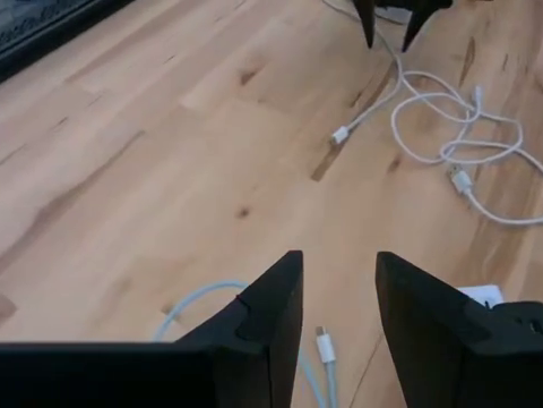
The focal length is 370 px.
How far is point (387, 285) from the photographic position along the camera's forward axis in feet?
0.300

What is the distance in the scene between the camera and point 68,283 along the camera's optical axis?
0.925 feet

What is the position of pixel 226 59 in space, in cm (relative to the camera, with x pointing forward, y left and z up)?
(42.3, 4.9, 16.4)

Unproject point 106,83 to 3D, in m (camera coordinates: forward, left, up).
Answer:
(0.410, 0.175, 0.129)

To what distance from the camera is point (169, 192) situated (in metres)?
0.323

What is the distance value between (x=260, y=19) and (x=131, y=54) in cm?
16.1

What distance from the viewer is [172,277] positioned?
0.279 m

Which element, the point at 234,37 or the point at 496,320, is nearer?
the point at 496,320

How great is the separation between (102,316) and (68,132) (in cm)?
19.7

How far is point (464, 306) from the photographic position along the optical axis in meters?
0.068

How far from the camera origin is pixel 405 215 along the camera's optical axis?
0.962 feet

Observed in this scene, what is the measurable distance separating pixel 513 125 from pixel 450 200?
122mm

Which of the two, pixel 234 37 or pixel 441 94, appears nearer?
pixel 441 94

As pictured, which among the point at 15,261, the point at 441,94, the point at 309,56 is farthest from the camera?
the point at 309,56

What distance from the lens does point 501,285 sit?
25.5cm

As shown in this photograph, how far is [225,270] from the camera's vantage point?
279 mm

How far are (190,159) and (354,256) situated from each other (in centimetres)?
17.2
